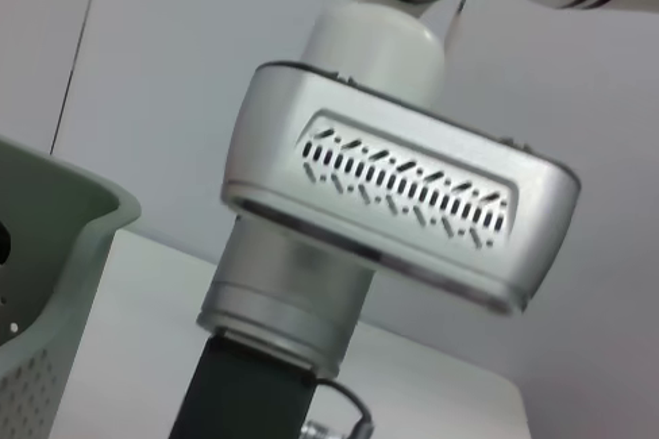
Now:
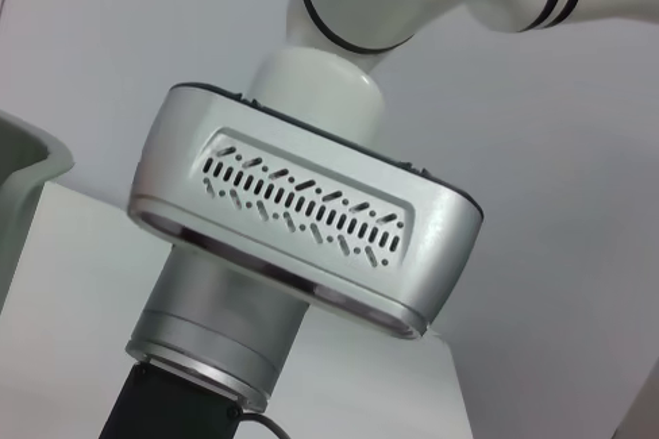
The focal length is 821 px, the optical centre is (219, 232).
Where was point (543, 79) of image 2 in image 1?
[603, 116]
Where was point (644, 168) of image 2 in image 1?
out of view
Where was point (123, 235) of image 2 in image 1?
[189, 279]
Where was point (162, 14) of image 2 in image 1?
[223, 66]
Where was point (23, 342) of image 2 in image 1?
[96, 382]
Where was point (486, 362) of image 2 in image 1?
[558, 403]
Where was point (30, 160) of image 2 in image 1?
[103, 210]
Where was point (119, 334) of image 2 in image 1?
[186, 374]
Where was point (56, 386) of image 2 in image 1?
[127, 424]
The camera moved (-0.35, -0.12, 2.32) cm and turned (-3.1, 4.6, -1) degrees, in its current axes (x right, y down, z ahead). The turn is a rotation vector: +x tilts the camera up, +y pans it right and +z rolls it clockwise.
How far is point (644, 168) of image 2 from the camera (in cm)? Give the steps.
Match in image 1: out of view, so can't triangulate
Depth by eye ≈ 80.2 cm
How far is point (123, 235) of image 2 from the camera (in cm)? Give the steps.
Match in image 1: (189, 279)
Lens distortion: small
Without the rotation = (189, 279) rotated by (3.1, -4.6, 1) degrees = (122, 234)
Parallax in x = 122 - 123 = -1 px, too small to triangulate
Depth by eye ≈ 81.9 cm
